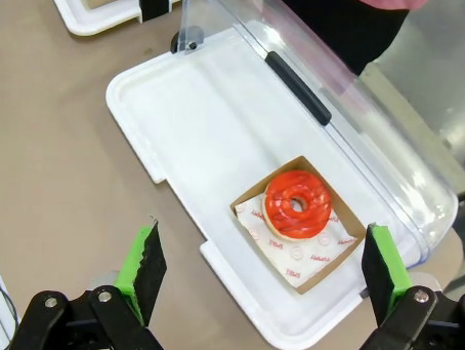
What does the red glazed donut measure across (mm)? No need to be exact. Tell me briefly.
The width of the red glazed donut is 89 mm.

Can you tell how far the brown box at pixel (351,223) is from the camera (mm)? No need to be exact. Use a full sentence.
The range from the camera to the brown box at pixel (351,223) is 484 mm.

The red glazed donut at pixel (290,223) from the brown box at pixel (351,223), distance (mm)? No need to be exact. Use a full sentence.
The distance of the red glazed donut at pixel (290,223) from the brown box at pixel (351,223) is about 90 mm.

